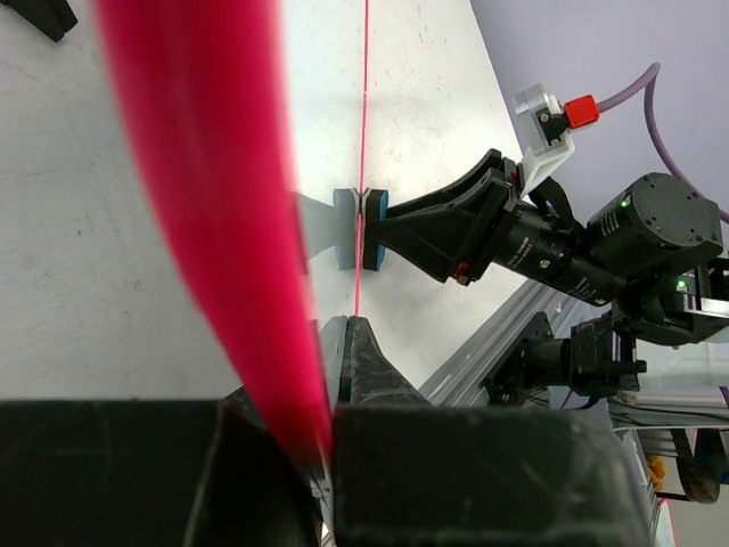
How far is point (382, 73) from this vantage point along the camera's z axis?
50.2cm

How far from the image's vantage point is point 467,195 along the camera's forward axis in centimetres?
34.6

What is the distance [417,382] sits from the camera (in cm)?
46.2

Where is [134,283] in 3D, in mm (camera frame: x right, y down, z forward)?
(-142, 3, 286)

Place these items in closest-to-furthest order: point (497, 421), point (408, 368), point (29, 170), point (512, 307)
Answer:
1. point (497, 421)
2. point (29, 170)
3. point (408, 368)
4. point (512, 307)

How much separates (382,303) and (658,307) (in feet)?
0.761

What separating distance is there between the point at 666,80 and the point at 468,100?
0.943 feet

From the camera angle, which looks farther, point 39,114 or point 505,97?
point 505,97

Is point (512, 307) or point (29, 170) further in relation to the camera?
point (512, 307)

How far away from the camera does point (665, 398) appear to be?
0.795m

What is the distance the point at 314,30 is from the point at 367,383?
440 millimetres

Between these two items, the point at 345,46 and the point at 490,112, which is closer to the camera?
the point at 345,46

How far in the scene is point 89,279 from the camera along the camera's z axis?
0.880 ft

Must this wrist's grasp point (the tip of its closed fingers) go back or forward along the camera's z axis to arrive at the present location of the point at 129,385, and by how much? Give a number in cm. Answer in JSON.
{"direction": "forward", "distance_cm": 12.5}

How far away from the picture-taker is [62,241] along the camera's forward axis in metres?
0.261

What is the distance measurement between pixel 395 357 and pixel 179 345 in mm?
218

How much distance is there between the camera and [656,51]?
629mm

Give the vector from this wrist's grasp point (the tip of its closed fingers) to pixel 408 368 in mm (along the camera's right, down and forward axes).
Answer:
(59, 76, 306)

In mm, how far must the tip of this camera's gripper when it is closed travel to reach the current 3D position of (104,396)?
193

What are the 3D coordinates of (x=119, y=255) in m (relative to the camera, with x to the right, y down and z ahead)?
(-0.150, -0.014, 0.282)

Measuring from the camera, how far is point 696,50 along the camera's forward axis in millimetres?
604

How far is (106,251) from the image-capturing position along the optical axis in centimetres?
27.7

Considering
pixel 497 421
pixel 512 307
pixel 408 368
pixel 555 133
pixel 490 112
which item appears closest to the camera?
pixel 497 421

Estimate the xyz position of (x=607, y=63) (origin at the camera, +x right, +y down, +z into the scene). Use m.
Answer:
(0.380, -0.324, 0.667)

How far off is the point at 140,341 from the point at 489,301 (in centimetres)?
43.8

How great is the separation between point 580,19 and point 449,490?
824 mm

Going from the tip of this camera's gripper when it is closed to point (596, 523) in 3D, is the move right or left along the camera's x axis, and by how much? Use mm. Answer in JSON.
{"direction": "right", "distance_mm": 21}
